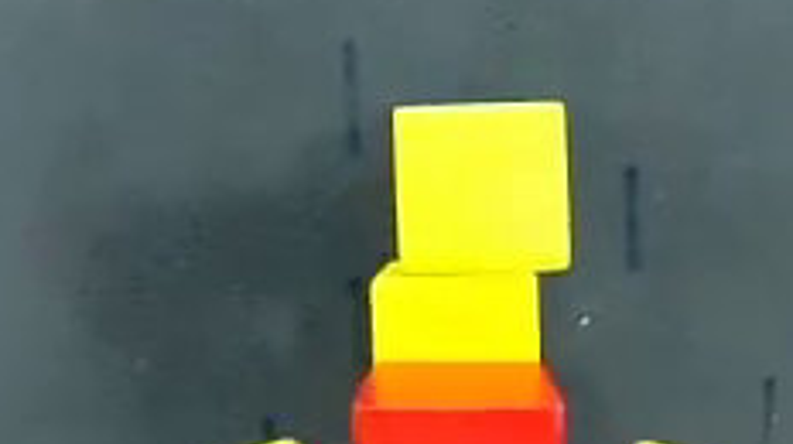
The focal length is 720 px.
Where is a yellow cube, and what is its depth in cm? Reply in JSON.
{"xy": [480, 169], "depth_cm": 12.7}
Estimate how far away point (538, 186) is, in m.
0.13
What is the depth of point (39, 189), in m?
0.21
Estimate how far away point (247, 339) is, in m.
0.22
